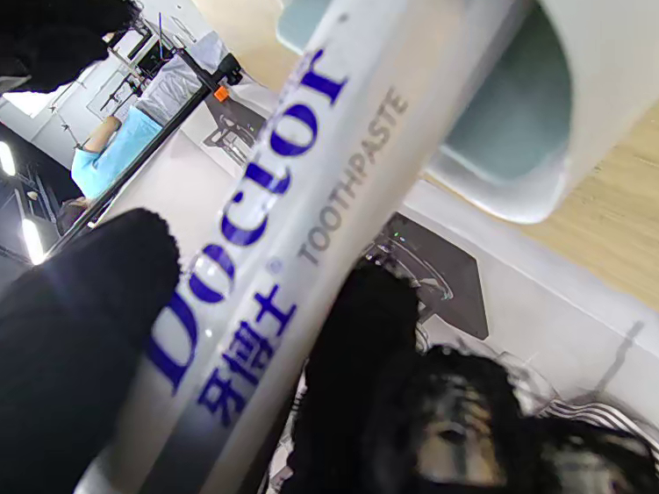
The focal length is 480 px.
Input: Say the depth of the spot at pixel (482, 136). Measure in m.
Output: 0.110
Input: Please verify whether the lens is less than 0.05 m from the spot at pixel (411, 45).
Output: nope
